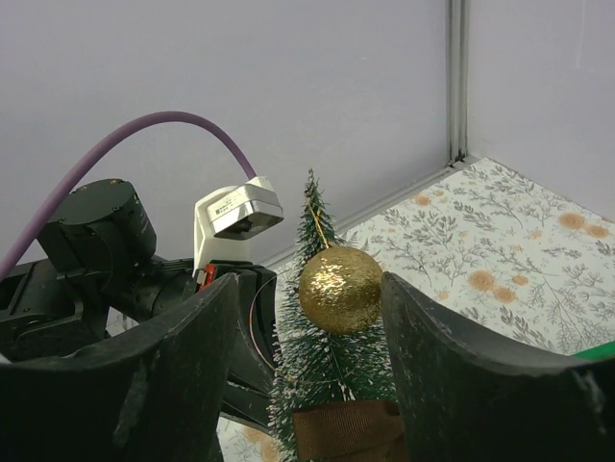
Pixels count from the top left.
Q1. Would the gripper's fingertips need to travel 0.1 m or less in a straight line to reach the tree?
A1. Yes

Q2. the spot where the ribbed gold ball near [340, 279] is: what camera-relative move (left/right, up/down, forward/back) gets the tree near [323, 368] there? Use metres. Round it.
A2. 0.01 to the right; 0.04 up; 0.03 back

